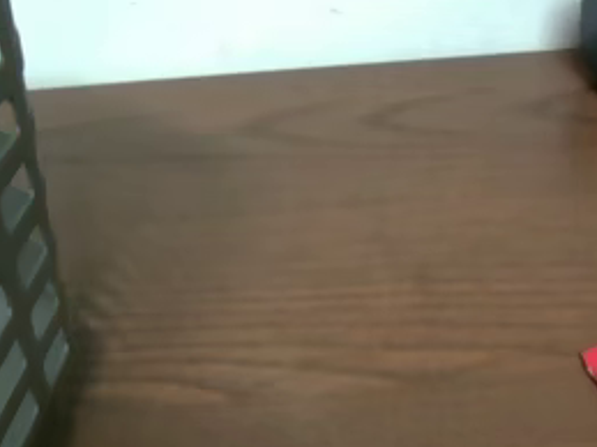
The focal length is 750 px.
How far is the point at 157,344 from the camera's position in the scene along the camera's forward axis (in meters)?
0.35

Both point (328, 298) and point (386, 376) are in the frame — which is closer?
point (386, 376)

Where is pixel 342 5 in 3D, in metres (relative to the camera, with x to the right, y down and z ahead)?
(0.035, -0.166, 0.576)

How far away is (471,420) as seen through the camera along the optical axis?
0.30 meters

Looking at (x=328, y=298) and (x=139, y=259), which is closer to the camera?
(x=328, y=298)

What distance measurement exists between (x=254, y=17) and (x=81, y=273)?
266 millimetres

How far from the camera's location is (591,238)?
15.56 inches

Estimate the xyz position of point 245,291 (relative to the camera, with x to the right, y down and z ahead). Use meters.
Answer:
(-0.026, 0.035, 0.382)

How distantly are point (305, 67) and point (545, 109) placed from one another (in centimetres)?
19.1

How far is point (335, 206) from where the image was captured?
439 mm

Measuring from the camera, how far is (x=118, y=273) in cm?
40.3

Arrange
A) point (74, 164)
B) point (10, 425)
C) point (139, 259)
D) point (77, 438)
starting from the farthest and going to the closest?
point (74, 164) > point (139, 259) > point (77, 438) > point (10, 425)

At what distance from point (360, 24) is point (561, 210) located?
0.24m

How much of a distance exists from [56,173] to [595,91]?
0.38 m

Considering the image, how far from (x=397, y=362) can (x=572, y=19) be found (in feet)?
1.24

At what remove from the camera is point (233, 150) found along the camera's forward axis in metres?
0.50

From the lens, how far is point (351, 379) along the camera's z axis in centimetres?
32.7

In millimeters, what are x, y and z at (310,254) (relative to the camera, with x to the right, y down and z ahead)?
(7, 17, 403)

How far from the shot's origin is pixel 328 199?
44.5cm

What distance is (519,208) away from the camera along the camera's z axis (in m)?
0.42

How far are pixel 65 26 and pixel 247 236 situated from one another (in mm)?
267

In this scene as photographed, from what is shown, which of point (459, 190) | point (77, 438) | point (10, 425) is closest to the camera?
point (10, 425)

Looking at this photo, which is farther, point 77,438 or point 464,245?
point 464,245
